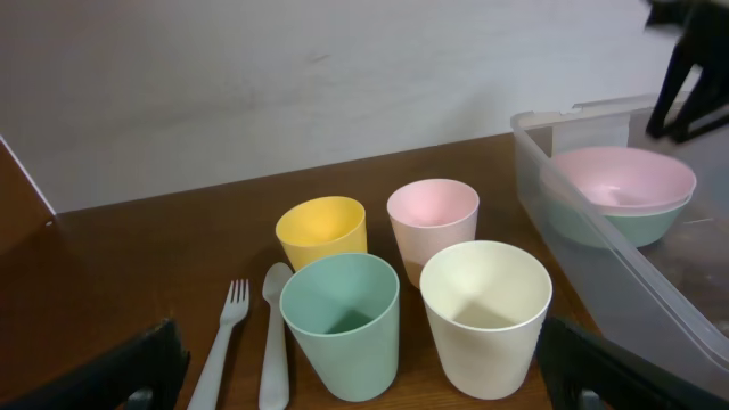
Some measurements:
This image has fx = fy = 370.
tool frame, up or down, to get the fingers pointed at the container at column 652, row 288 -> down
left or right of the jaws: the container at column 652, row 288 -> right
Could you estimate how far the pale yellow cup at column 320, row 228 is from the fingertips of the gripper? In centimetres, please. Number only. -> 26.0
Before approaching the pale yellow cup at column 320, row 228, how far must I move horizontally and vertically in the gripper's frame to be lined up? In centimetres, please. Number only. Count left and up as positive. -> (4.3, -10.1)
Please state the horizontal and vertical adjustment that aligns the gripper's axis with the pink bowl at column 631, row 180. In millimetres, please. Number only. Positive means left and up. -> (-269, -68)
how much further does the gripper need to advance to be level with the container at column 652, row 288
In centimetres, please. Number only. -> 8.2
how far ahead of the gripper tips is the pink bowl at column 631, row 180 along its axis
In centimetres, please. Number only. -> 27.5
